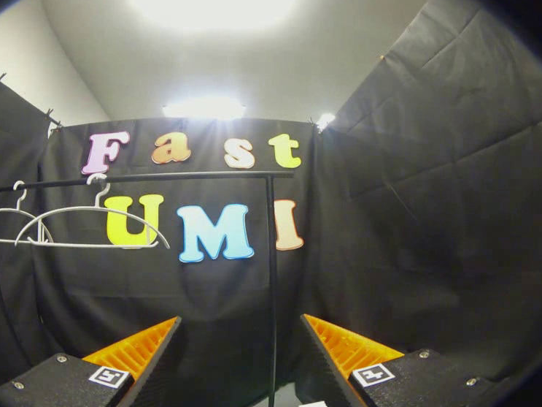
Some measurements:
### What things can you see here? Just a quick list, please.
Clothes hangers, black rack, colorful letters, dark cloth, bright lights, gripper fingers

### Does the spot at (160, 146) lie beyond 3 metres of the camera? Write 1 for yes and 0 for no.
0

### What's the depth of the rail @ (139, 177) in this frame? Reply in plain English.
The scene depth at the rail @ (139, 177) is 0.47 metres.

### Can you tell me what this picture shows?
A gripper with two orange fingers faces a black rack with white hangers, in front of dark cloth decorated with colorful letters.

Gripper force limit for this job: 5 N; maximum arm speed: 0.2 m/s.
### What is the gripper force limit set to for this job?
The gripper force limit is 5 N.

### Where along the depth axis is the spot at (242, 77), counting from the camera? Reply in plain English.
The range from the camera to the spot at (242, 77) is 2.40 metres.

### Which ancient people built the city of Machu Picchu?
Machu Picchu was built by the Inca.

